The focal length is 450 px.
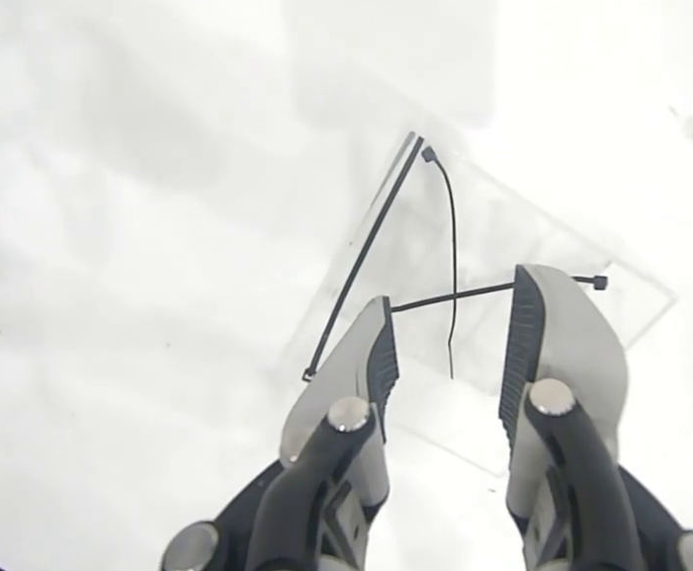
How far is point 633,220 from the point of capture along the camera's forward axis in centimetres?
14.1

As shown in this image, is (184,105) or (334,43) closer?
(334,43)

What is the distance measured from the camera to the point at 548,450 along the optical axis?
0.07m

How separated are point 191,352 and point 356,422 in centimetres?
15.0

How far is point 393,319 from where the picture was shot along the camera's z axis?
18.4 cm

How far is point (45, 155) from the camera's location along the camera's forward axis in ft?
0.63

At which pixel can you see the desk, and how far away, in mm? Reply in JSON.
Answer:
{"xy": [24, 108], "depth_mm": 186}

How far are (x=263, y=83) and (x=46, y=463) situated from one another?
0.24 m

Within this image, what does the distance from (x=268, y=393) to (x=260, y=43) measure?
0.14 metres

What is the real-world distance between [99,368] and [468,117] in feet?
0.66

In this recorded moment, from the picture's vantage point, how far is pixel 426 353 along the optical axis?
7.37 inches

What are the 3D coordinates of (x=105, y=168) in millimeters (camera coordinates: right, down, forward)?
(-84, -42, 188)

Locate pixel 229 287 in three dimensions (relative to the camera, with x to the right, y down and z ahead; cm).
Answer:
(-4.5, 0.2, 19.8)

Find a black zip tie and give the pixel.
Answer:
(483,291)

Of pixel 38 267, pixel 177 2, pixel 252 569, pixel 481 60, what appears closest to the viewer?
pixel 252 569

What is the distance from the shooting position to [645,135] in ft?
0.42

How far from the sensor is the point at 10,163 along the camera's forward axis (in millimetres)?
198

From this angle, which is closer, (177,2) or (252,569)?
(252,569)

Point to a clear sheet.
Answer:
[566, 245]

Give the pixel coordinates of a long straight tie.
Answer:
(366, 254)

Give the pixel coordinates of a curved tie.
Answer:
(454, 237)

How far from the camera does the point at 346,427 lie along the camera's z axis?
0.08 metres
